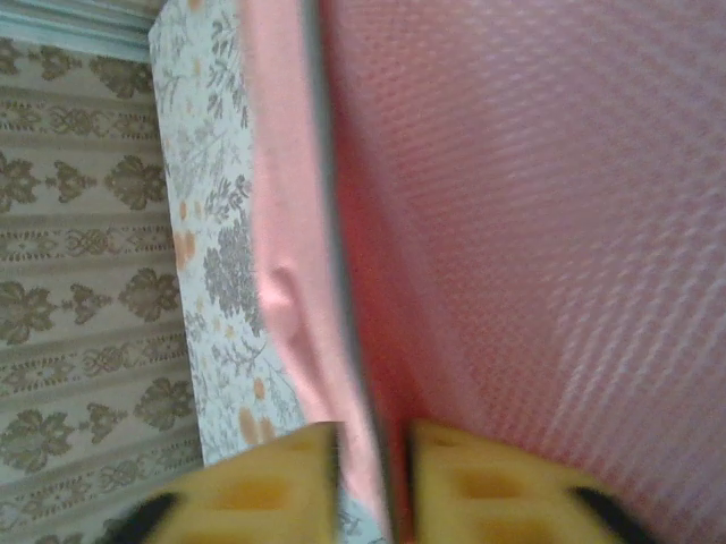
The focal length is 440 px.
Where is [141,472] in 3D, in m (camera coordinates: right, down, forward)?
(-0.276, 0.245, 0.537)

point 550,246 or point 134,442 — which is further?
point 134,442

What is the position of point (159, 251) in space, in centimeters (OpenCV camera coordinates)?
(-26.3, -2.6, 55.9)

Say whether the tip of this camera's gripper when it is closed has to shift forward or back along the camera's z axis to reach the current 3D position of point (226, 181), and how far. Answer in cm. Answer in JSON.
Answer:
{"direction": "forward", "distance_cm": 29.7}

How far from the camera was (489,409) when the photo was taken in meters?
0.080

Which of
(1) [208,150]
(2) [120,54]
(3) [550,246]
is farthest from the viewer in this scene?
(2) [120,54]

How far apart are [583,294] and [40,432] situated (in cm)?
58.9

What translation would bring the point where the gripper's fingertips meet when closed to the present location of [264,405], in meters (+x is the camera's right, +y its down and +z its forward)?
(-0.089, 0.080, 0.289)

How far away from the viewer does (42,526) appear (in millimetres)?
475

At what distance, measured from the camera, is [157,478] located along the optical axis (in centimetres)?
54.8

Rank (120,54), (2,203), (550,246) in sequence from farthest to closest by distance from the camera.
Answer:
(120,54) > (2,203) > (550,246)

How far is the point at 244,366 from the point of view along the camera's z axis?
406 millimetres

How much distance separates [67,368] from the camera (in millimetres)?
494

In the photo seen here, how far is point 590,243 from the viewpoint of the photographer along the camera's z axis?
67 millimetres

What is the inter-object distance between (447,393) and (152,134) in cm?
59.0

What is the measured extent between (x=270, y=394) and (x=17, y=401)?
30.7 centimetres

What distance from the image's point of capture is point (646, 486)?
6.4cm

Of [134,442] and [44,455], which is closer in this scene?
[44,455]

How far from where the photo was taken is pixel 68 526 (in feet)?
1.606

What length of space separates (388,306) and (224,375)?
0.394 meters

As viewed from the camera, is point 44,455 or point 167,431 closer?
point 44,455

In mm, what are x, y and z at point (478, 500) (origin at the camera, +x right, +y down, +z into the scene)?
(16, 32, 61)

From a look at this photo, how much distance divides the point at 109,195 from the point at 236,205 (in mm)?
249

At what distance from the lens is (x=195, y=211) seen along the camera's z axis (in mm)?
454

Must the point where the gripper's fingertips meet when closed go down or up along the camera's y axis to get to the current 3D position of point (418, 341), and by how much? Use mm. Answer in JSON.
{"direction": "up", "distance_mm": 21}

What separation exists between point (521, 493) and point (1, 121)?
1.991 ft

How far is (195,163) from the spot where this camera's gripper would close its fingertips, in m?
0.412
